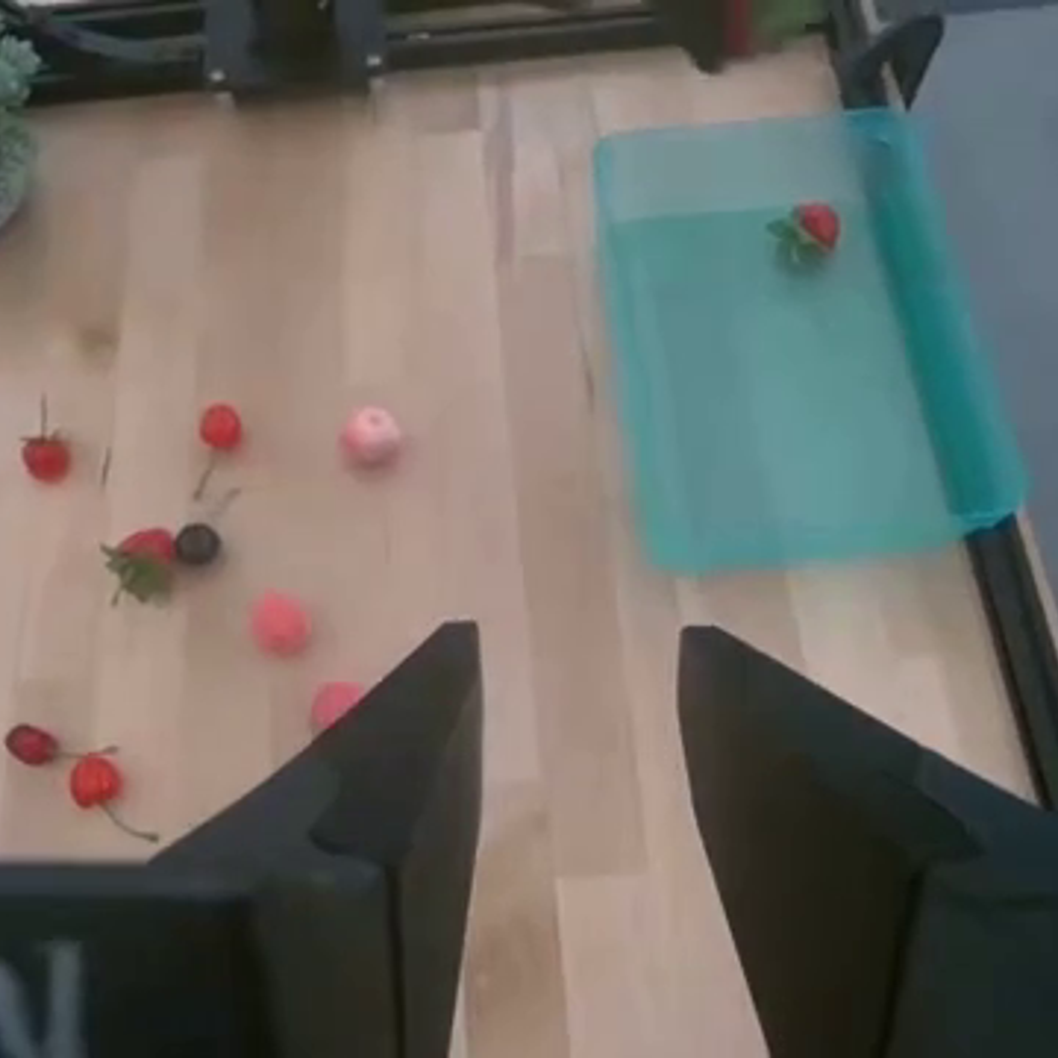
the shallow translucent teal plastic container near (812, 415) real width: 8 in.
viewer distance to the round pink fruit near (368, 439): 21 in.
